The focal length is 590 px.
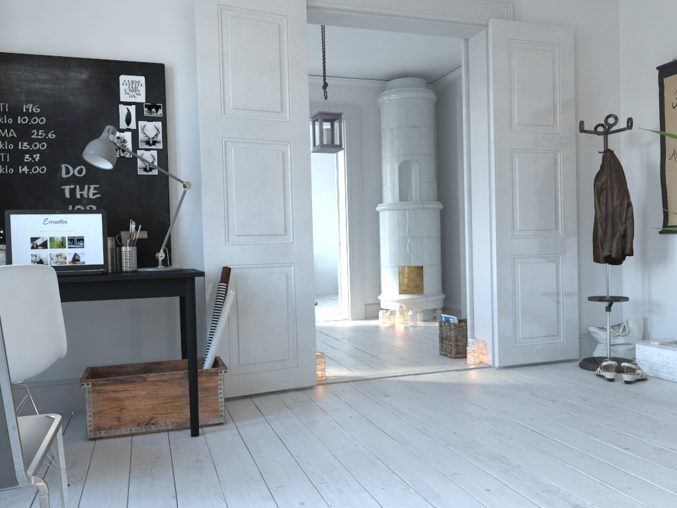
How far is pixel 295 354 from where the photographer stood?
11.5 ft

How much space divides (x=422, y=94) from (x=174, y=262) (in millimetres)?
4104

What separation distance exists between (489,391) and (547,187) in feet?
5.06

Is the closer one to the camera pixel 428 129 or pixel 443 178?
pixel 428 129

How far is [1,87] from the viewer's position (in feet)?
9.93

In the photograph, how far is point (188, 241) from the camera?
3.39 meters

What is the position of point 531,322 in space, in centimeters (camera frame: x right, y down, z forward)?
(133, 40, 404)

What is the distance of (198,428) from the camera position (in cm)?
272

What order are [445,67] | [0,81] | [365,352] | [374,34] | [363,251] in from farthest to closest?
[363,251]
[445,67]
[374,34]
[365,352]
[0,81]

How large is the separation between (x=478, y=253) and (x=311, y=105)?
3.32 metres

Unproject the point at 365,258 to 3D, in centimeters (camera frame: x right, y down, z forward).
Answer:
(33, -8, 698)

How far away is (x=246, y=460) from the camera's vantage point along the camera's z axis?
238cm

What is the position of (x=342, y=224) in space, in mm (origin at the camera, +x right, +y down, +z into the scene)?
(43, -480, 7003)

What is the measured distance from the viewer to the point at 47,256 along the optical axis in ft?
9.22

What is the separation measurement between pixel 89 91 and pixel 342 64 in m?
3.61

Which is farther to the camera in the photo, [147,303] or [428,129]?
[428,129]

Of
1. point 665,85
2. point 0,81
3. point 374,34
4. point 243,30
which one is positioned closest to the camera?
point 0,81

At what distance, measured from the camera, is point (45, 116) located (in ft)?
10.1

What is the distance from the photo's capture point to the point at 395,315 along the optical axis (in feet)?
20.5

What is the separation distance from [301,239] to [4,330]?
183cm

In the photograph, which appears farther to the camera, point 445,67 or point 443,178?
point 443,178

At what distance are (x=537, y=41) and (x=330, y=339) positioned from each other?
303 centimetres

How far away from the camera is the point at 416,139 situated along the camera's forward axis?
6.53 metres
